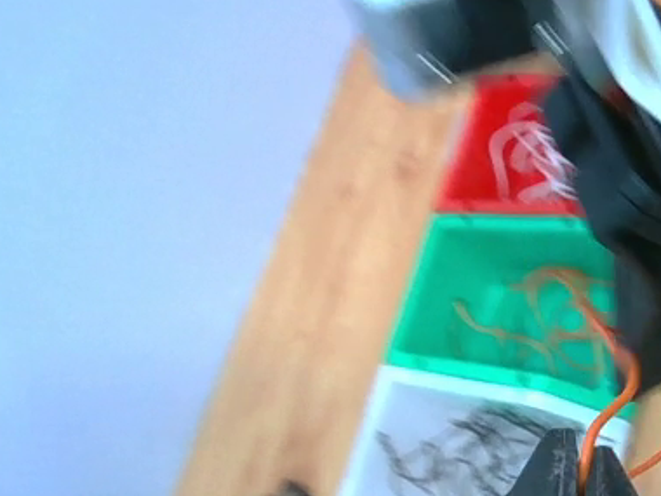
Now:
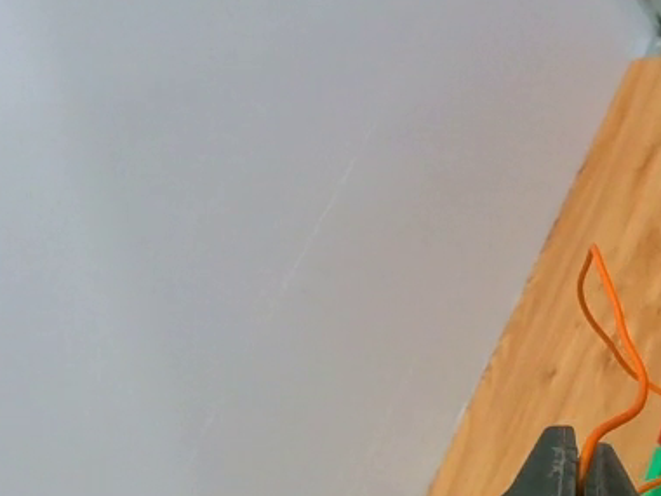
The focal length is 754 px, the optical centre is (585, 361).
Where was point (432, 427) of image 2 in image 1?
[237, 256]
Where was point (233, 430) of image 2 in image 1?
[7, 245]
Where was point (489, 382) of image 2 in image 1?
[294, 211]
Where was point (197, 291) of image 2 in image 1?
out of view
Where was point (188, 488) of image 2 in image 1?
out of view
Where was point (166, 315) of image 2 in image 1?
out of view
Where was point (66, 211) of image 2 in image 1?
out of view
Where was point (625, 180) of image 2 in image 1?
hidden
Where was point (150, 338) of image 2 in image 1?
out of view
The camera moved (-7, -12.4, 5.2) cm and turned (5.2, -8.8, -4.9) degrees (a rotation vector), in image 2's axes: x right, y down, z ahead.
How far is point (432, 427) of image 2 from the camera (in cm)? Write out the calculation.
Same point in image 1: (237, 256)
Lens distortion: small
Without the rotation = (237, 256) rotated by (-5.2, 8.8, 4.9) degrees = (378, 306)
Parallax in y = 306 - 427 = -121 px
Pixels from centre = 306 - 361 = -55 px
Depth = (focal length * move down - pixels from centre * move ahead) / parallax = (754 * (-12.4) - (-55) * 5.2) / (-121) = (-9349.6 - (-286)) / (-121) = -9063.6 / (-121) = 74.9 cm
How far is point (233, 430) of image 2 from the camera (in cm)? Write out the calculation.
Same point in image 1: (7, 245)
Lens distortion: too large to triangulate
Depth by eye ≈ 59.5 cm
